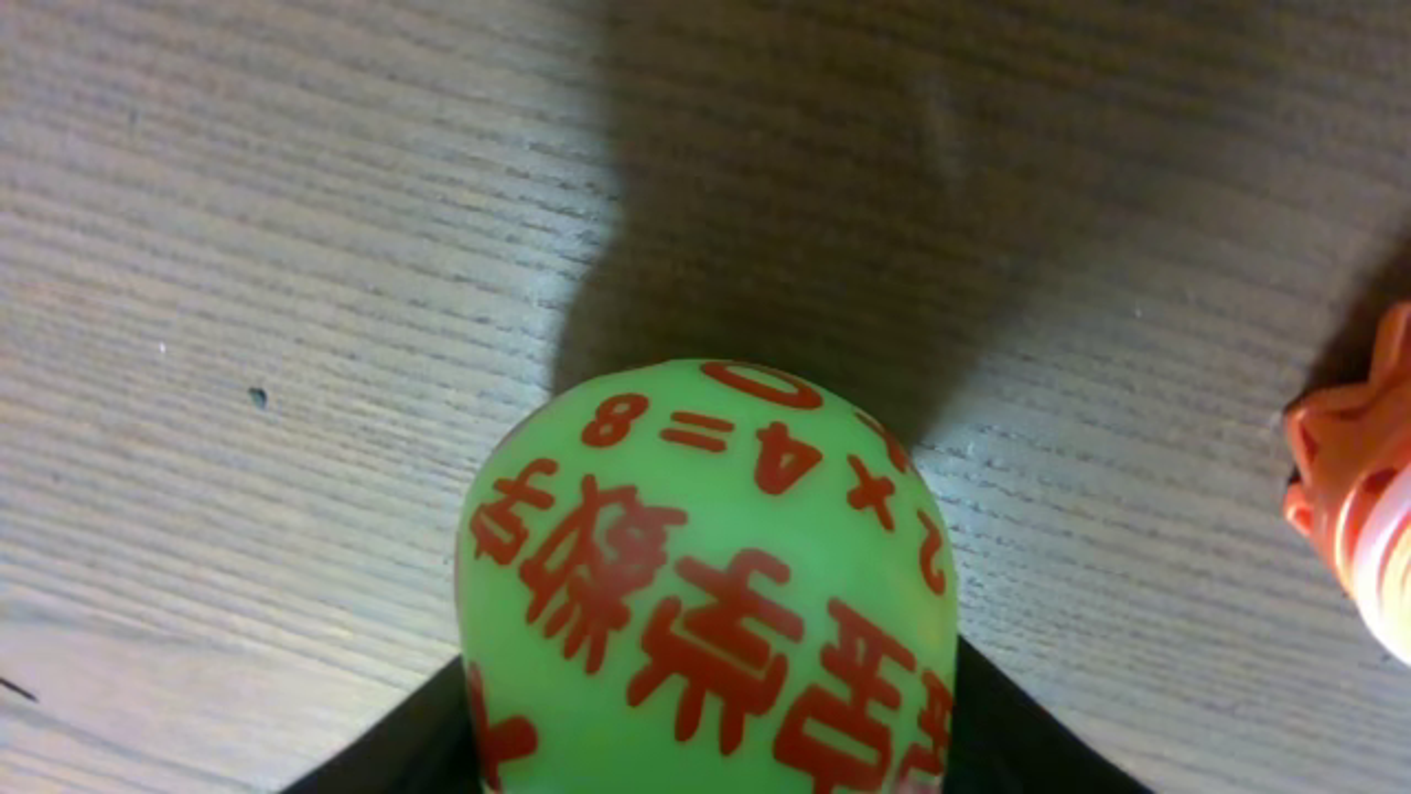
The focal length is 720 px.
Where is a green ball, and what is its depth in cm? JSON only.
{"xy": [708, 572], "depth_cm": 6.5}
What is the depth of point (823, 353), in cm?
10.0
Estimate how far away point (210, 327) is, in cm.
11.3
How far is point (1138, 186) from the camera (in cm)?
8.2
